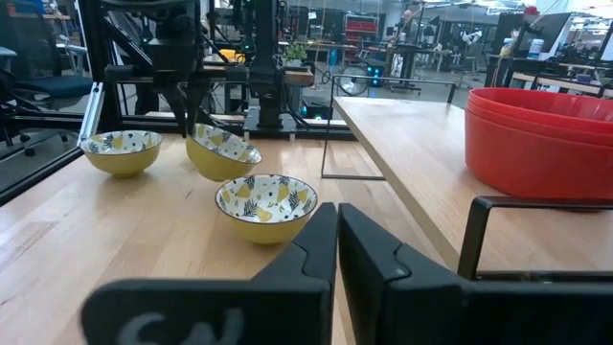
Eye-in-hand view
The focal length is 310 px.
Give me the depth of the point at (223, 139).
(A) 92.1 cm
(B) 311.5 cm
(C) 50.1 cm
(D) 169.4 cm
C

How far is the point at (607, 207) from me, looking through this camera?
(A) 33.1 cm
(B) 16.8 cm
B

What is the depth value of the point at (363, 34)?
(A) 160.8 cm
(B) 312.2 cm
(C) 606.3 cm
B

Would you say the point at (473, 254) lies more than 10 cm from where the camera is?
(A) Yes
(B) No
A

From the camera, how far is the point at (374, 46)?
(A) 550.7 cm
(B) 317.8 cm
B

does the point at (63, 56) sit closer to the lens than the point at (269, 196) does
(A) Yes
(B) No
B

